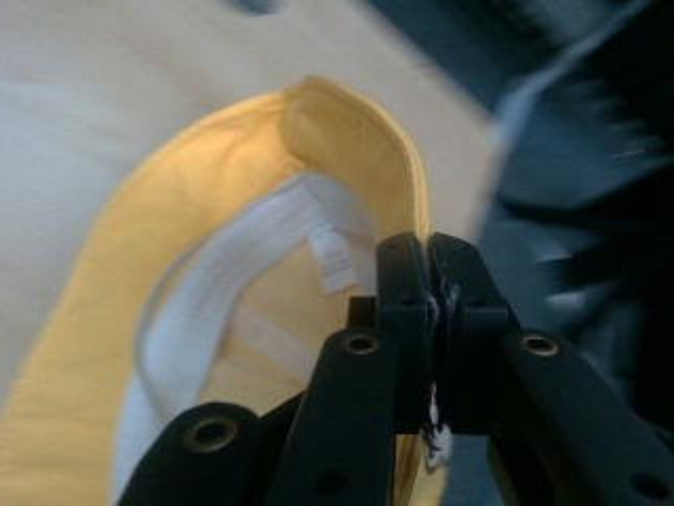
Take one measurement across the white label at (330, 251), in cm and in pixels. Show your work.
Actual size ≈ 3.8 cm
Edges: (323, 226), (341, 287)
Size in the image = √((341 - 323)² + (287 - 226)²) = 64 px
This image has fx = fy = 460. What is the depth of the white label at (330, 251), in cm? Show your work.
Depth = focal length × actual size / size in the image = 460 × 3.8 / 64 = 27.3 cm
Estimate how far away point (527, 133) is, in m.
1.704
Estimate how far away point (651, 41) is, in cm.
167.6
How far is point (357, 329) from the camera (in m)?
0.077
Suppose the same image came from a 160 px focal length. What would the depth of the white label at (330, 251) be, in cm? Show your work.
Depth = focal length × actual size / size in the image = 160 × 3.8 / 64 = 9.5 cm
